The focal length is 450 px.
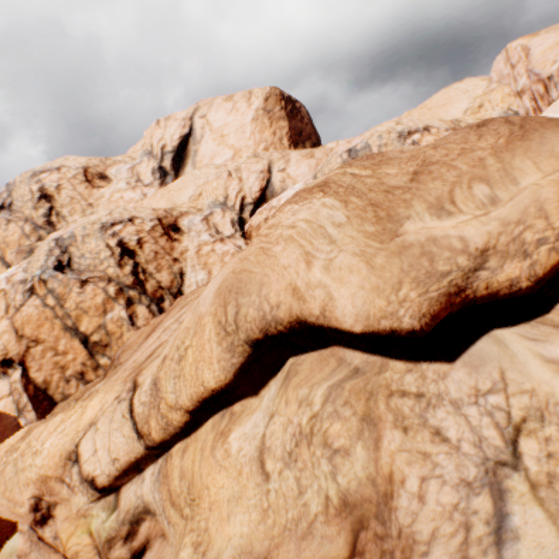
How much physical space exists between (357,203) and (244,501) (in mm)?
6229

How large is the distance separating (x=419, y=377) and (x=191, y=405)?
4854mm

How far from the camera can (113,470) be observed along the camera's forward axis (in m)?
11.9

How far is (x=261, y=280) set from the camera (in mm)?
9197

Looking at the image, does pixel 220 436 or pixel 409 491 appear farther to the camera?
pixel 220 436

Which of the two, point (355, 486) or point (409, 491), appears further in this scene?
point (355, 486)

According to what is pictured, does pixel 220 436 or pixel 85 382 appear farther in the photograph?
pixel 85 382

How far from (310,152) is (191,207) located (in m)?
14.5

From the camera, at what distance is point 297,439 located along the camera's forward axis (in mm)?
8615

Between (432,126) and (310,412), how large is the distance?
137ft

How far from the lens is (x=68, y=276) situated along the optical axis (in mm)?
40124

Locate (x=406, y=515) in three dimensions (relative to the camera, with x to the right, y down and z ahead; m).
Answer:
(1.95, 3.56, 7.23)

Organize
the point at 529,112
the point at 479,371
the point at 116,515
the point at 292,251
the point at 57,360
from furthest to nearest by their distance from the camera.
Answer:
the point at 529,112, the point at 57,360, the point at 116,515, the point at 292,251, the point at 479,371

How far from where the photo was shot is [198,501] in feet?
33.0

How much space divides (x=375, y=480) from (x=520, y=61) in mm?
50175

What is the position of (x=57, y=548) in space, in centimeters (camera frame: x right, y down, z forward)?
(-619, 742, 1364)

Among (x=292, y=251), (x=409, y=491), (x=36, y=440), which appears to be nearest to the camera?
(x=409, y=491)

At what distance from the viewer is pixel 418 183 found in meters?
8.74

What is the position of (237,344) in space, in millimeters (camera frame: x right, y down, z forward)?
(-848, 1268, 9352)

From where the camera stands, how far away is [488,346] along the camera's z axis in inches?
319

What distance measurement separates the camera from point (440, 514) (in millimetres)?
7037

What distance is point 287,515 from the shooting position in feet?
29.1

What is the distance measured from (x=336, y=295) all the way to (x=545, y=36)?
4572 cm
